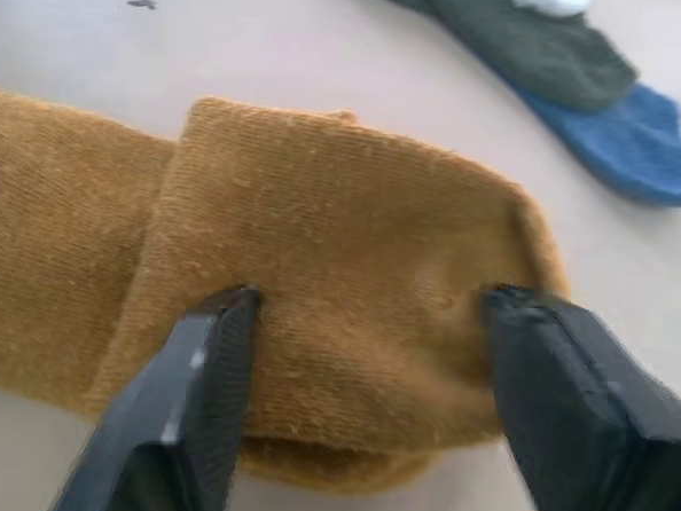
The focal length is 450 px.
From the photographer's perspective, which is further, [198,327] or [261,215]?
[261,215]

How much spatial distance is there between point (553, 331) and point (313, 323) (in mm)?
47

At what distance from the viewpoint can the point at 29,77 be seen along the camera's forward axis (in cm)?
12.0

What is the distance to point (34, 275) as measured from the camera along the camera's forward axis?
0.095 metres

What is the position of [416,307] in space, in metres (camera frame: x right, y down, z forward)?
(0.017, 0.012, 0.106)

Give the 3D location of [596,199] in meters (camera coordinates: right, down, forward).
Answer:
(0.108, -0.024, 0.194)

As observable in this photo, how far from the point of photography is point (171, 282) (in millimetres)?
96

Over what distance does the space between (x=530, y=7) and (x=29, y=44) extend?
20.5 centimetres

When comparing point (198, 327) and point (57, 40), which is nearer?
point (198, 327)

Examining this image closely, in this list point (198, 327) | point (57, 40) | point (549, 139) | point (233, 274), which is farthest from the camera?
point (549, 139)

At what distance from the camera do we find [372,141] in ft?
0.342

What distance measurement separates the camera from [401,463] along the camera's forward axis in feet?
0.319

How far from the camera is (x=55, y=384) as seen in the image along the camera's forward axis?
0.298 feet

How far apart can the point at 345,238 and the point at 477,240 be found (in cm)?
3.2

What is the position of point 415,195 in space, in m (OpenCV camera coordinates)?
(0.017, -0.014, 0.106)

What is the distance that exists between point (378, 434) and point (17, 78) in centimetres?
13.0

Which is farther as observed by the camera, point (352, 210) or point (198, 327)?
point (352, 210)

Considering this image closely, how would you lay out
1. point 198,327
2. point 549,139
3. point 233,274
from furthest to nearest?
point 549,139 > point 233,274 > point 198,327

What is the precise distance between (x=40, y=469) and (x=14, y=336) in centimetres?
2.7

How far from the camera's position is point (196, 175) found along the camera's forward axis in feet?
0.334

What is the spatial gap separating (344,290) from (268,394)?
0.093ft

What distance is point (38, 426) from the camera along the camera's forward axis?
86 millimetres

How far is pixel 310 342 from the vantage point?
0.096 metres
